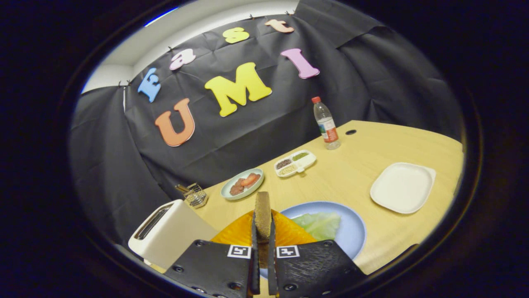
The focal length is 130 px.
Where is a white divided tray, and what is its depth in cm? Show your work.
Position in the image: (298, 164)
Endpoints: (275, 172), (314, 154)
Apparent span = sqrt((314 - 275)^2 + (172 - 154)^2) = 43 px
True span ≈ 17.1 cm
Distance = focal length * true span / apparent span = 130 * 17.1 / 43 = 51.7 cm
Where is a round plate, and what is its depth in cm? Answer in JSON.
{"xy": [225, 191], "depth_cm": 51.2}
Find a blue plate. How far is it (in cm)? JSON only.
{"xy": [351, 233], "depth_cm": 13.8}
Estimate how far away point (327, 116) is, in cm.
44.7
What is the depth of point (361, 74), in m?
0.65
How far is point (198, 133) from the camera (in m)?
0.75
